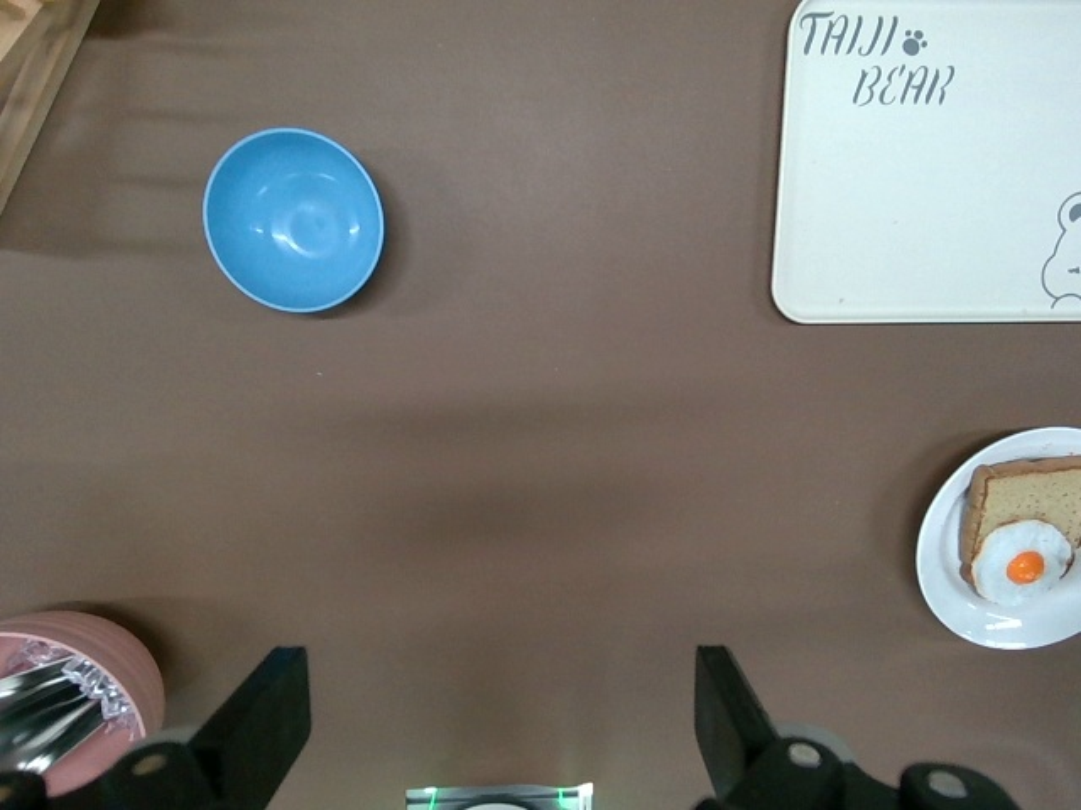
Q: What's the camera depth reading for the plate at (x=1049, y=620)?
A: roughly 25.0 inches
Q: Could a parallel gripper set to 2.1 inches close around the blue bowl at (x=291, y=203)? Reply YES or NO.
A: NO
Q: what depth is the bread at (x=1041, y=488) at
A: roughly 22.3 inches
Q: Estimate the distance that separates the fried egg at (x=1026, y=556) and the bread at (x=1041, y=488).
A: roughly 2.6 inches
